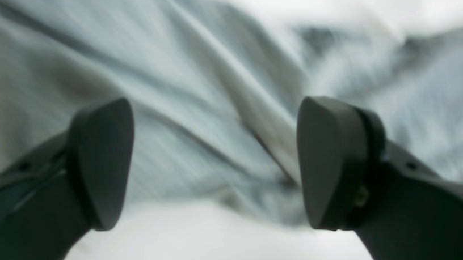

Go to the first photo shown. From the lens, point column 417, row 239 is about 6.8cm away.
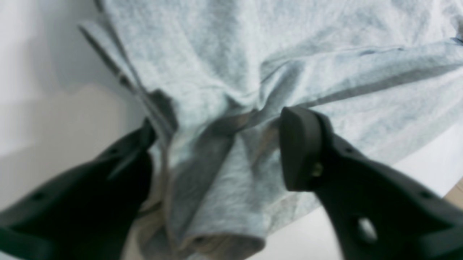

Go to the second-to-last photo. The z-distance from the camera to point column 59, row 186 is 7.3cm.
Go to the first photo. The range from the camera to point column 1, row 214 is 5.8cm.
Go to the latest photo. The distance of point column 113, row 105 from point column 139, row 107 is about 1.6cm.
